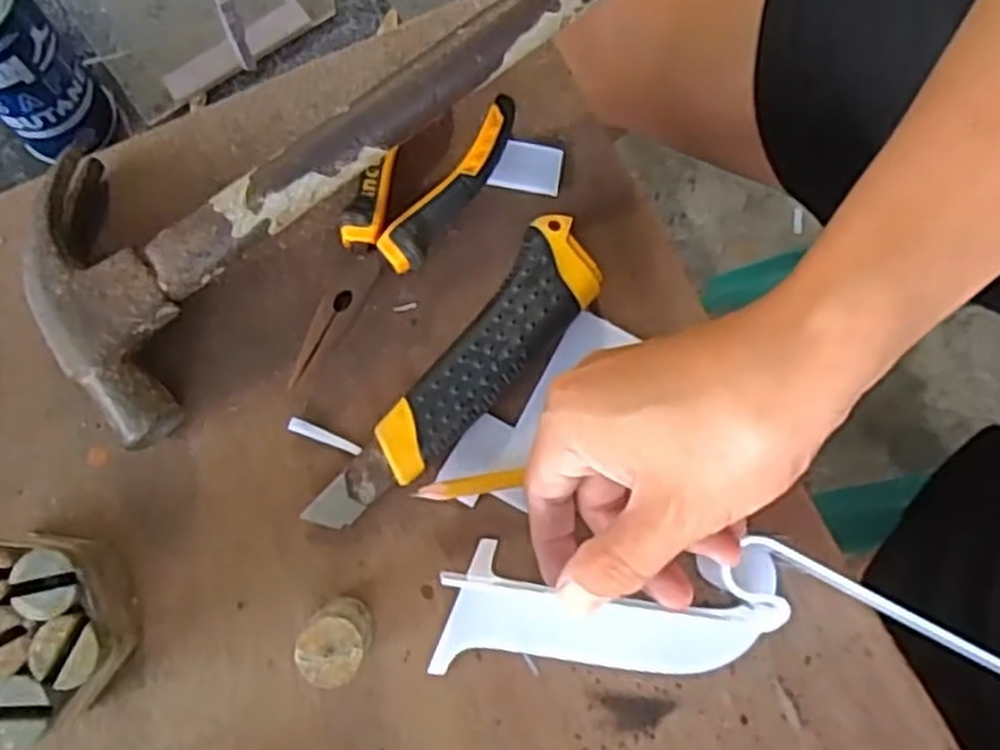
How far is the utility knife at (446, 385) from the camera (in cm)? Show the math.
Opposite edges: (570, 217), (324, 527)
True size across the view ≈ 17.2 cm
Size in the image = √((570 − 324)² + (527 − 217)²) = 396 px
Focal length ≈ 840 px
Distance = focal length × true size ÷ size in the image = 840 × 17.2 ÷ 396 = 36.5 cm
